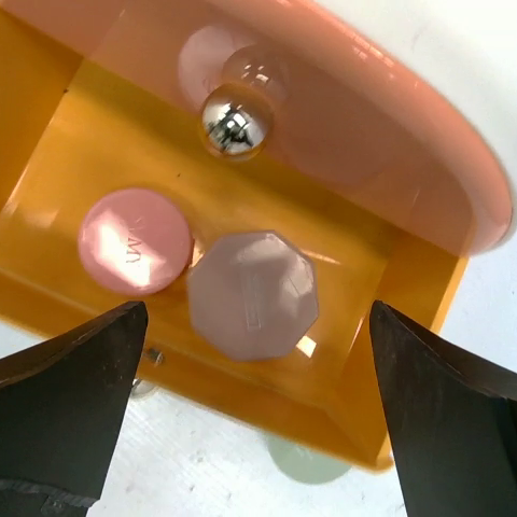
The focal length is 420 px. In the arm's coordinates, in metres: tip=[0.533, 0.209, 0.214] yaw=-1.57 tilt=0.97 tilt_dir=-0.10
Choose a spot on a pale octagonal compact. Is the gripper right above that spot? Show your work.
Pale octagonal compact: pixel (254, 294)
Where the gripper would land: (244, 308)
Error right in the image ≈ 0.005 m
Error up in the image ≈ 0.006 m
Image right, in the arm's axes = (cos(yaw), sin(yaw)) = (cos(-1.57), sin(-1.57)) = (0.001, -1.000)
Image up, in the arm's axes = (-sin(yaw), cos(yaw)) = (1.000, 0.001)
Move = error right × image right + error up × image up = 0.005 × (0.001, -1.000) + 0.006 × (1.000, 0.001) = (0.006, -0.005) m
Goal = tip + move = (0.533, 0.209) + (0.006, -0.005) = (0.539, 0.204) m
Length of the move = √(0.006² + (-0.005)²) = 0.008 m
Lined up (within 0.02 m)? 0.008 < 0.02, so yes
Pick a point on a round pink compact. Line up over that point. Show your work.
Round pink compact: pixel (136, 240)
Where the gripper would land: (244, 308)
Error right in the image ≈ -0.055 m
Error up in the image ≈ 0.033 m
Image right, in the arm's axes = (cos(yaw), sin(yaw)) = (cos(-1.57), sin(-1.57)) = (0.001, -1.000)
Image up, in the arm's axes = (-sin(yaw), cos(yaw)) = (1.000, 0.001)
Move = error right × image right + error up × image up = -0.055 × (0.001, -1.000) + 0.033 × (1.000, 0.001) = (0.033, 0.055) m
Goal = tip + move = (0.533, 0.209) + (0.033, 0.055) = (0.566, 0.264) m
Length of the move = √(0.033² + 0.055²) = 0.064 m
Already lined up (within 0.02 m)? 0.064 ≥ 0.02, so no
